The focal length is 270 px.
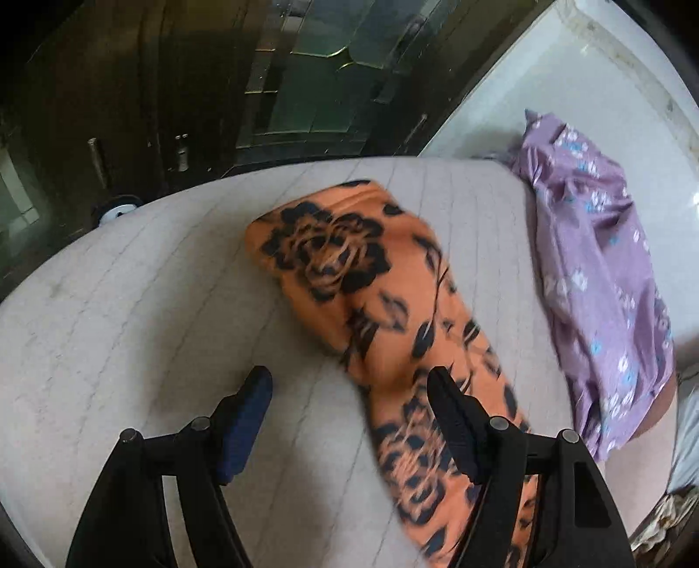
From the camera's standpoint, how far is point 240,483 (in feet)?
0.323

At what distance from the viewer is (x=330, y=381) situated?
13.8 cm

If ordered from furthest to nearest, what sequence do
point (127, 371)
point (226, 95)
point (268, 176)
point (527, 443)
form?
point (226, 95), point (268, 176), point (127, 371), point (527, 443)

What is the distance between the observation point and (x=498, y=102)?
0.516 m

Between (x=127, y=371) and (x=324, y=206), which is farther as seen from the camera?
(x=324, y=206)

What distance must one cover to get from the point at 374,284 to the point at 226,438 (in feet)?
0.319

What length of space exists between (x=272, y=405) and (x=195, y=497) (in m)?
0.077

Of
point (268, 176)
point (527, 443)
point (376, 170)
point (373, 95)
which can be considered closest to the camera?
point (527, 443)

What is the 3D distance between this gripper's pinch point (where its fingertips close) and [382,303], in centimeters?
3.8

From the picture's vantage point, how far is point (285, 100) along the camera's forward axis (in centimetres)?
41.1

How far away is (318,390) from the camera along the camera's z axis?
13.3cm

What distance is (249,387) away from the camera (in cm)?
9.4

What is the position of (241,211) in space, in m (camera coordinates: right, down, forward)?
(-0.068, -0.057, 0.154)

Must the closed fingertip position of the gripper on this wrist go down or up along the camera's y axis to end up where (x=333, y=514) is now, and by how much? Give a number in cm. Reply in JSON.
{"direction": "down", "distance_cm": 7.7}

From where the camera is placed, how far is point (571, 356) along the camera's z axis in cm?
20.9

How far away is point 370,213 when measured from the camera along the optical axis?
0.158 m

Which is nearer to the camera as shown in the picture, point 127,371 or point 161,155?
point 127,371

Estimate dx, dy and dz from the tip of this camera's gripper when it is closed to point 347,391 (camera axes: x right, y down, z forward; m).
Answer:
(-0.001, 0.014, 0.008)

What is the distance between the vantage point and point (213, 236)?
0.463 ft

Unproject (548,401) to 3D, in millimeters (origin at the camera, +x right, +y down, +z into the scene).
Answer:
(214, 108, 214)

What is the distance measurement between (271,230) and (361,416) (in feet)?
0.372

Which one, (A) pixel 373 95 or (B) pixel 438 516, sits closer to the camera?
(B) pixel 438 516

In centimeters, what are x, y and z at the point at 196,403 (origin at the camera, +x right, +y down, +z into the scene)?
(-7.2, 4.9, 10.6)

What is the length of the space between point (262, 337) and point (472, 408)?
103 millimetres

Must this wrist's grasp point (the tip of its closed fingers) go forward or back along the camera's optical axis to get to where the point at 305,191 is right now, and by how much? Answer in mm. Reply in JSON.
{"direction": "forward", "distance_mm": 50}

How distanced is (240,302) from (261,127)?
0.489 m

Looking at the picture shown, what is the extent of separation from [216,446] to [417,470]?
10.9 centimetres
